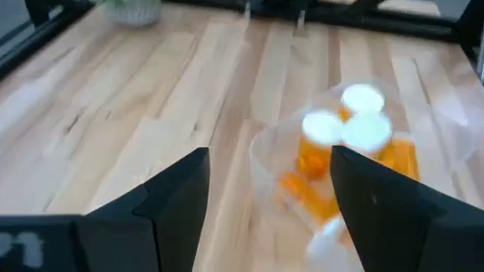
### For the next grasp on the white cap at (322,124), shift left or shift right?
right

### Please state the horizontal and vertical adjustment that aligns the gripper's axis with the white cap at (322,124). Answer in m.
right: 0.067m, down: 0.065m

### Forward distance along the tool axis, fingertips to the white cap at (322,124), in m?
about 0.186m

